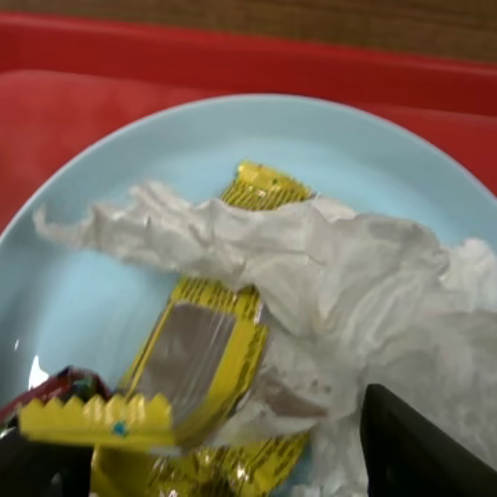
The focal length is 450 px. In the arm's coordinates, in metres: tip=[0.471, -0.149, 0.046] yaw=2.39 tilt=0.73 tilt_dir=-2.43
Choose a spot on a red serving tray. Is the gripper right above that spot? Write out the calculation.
Red serving tray: at (0, 91)
Going straight down, the gripper lands at: (214, 397)
Error right in the picture ≈ -0.079 m
Error up in the picture ≈ 0.105 m
Picture right, in the arm's axes = (cos(yaw), sin(yaw)) = (cos(2.39), sin(2.39)) = (-0.731, 0.683)
Picture up, in the arm's axes = (-sin(yaw), cos(yaw)) = (-0.683, -0.731)
Move = error right * picture right + error up * picture up = -0.079 * (-0.731, 0.683) + 0.105 * (-0.683, -0.731) = (-0.014, -0.131) m
Target = tip + move = (0.471, -0.149) + (-0.014, -0.131) = (0.457, -0.280) m
Length of the move = sqrt((-0.014)^2 + (-0.131)^2) = 0.132 m
Lined up (within 0.02 m)? 0.132 >= 0.02, so no
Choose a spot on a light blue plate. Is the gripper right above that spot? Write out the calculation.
Light blue plate: at (61, 309)
Going straight down, the gripper lands at: (214, 397)
Error right in the picture ≈ -0.049 m
Error up in the picture ≈ 0.026 m
Picture right, in the arm's axes = (cos(yaw), sin(yaw)) = (cos(2.39), sin(2.39)) = (-0.731, 0.683)
Picture up, in the arm's axes = (-sin(yaw), cos(yaw)) = (-0.683, -0.731)
Move = error right * picture right + error up * picture up = -0.049 * (-0.731, 0.683) + 0.026 * (-0.683, -0.731) = (0.018, -0.052) m
Target = tip + move = (0.471, -0.149) + (0.018, -0.052) = (0.489, -0.201) m
Length of the move = sqrt(0.018^2 + (-0.052)^2) = 0.055 m
Lined up (within 0.02 m)? 0.055 >= 0.02, so no
